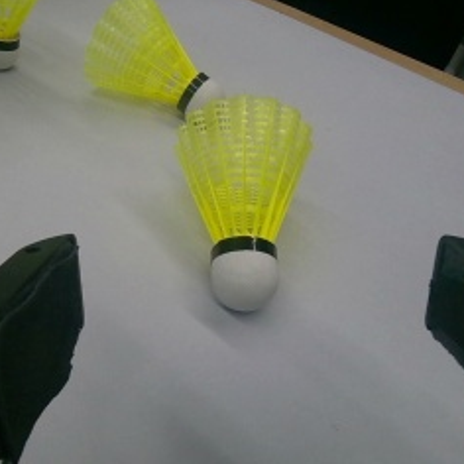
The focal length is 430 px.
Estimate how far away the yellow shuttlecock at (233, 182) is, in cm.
17.1
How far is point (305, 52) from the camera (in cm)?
37.9
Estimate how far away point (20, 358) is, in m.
0.066
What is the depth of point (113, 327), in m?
0.156
